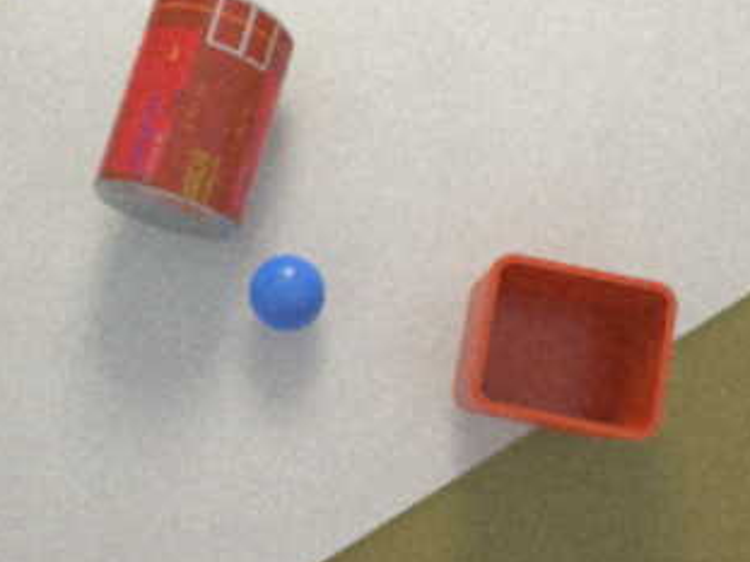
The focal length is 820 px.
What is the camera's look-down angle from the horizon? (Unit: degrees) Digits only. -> 80
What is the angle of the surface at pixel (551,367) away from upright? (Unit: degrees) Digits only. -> 90
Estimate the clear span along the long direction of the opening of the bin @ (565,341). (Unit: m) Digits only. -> 0.080
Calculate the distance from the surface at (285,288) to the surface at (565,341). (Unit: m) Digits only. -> 0.153
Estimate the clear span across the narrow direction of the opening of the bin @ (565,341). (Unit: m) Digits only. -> 0.066
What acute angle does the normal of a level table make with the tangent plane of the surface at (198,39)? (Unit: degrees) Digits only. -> 90
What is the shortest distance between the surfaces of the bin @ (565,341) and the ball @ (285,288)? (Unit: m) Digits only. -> 0.075
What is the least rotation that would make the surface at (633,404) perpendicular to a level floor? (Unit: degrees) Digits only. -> 0
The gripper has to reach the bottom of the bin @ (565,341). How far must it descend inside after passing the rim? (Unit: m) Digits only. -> 0.059
